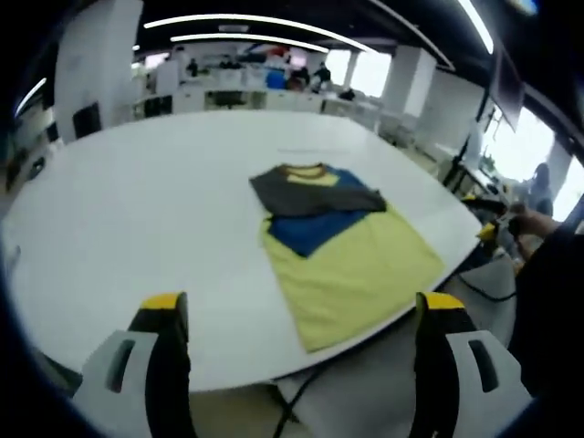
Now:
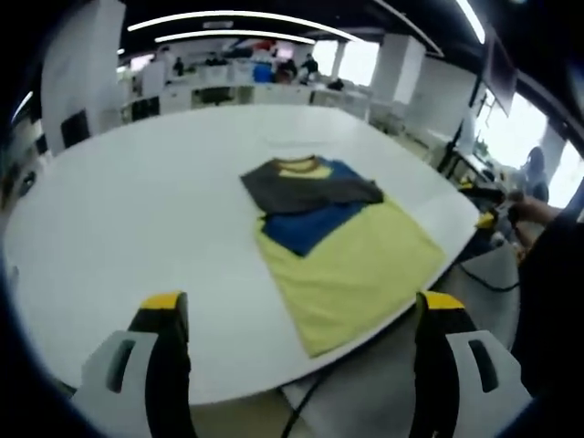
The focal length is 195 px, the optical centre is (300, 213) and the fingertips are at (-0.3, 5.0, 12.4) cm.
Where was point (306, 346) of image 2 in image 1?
[304, 342]
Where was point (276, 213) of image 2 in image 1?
[282, 215]
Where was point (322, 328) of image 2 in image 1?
[321, 326]
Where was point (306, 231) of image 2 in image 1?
[310, 234]
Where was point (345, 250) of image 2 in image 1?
[347, 254]
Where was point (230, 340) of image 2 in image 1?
[230, 333]
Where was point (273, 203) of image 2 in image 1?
[279, 206]
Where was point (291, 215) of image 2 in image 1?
[296, 219]
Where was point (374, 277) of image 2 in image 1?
[373, 281]
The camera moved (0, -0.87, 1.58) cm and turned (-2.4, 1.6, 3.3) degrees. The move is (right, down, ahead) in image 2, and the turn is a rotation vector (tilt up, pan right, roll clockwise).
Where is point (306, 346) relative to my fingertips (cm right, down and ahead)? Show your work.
Match in image 1: (304, 342)
Lens distortion: too large to triangulate
Depth by eye ≈ 20.1 cm
Right of the camera ≈ 0.8 cm
Down from the camera ≈ 16.5 cm
Offset = (right, down, depth) - fingertips = (0.8, 16.5, 20.1) - (-0.3, 5.0, 12.4) = (1.1, 11.5, 7.7) cm
Would closing now pinch that exact spot? no
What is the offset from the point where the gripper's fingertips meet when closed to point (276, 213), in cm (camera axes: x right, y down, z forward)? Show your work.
Match in image 1: (282, 215)
Lens distortion: small
With the camera's turn undone = (282, 215) rotated by (2.4, -1.6, -3.3) degrees = (276, 208)
Shift in y = 208 - 213 = -5 px, too small to triangulate
Depth by eye ≈ 35.0 cm
Right of the camera = (x - centre x) * depth / focal length = (276 - 300) * 35.0 / 195 = -4.3 cm
Down from the camera = (y - centre y) * depth / focal length = (213 - 213) * 35.0 / 195 = 0.0 cm
Offset = (right, down, depth) - fingertips = (-4.3, 0.0, 35.0) - (-0.3, 5.0, 12.4) = (-4.0, -5.0, 22.6) cm
Would closing now pinch that exact spot? no
